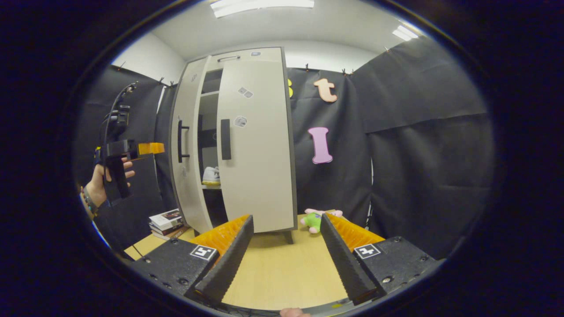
Which one is closer up, the surface at (310, 185) or the pale shoe cabinet seen at (269, 185)?
Answer: The pale shoe cabinet seen at (269, 185).
I need to know: is the dark handle seen at (225, 138) nearer the camera than the surface at (313, 152) is? Yes or no?
Answer: Yes.
I'd like the distance from the camera to the white shoe seen at (211, 176).
Answer: 47.1 cm.
Tell me how far into the scene the surface at (398, 206) sits, measured from the camera.
Answer: 77.6 cm.
How far from the camera would you say the surface at (333, 68) is?
Answer: 110.5 cm.
